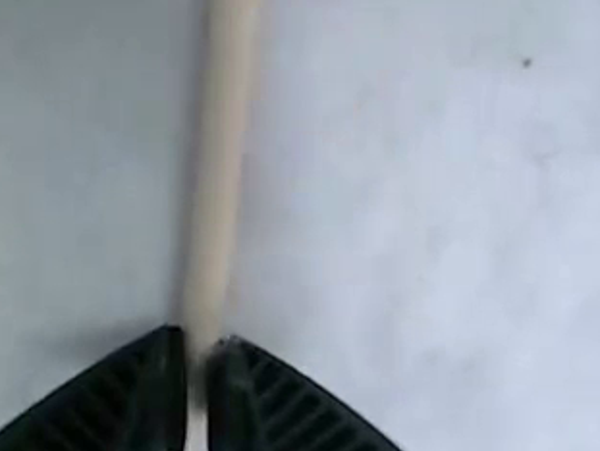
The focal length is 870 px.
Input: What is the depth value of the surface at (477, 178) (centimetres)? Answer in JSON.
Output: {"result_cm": 11.9}
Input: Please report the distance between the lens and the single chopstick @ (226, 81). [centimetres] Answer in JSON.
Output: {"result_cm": 11.3}
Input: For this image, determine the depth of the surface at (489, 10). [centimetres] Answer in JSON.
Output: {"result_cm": 11.4}
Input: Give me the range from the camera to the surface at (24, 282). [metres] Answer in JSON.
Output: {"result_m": 0.119}
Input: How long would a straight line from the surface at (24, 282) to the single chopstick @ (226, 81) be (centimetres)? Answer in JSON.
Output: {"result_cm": 4.0}
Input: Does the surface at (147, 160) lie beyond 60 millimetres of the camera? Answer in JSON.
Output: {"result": true}
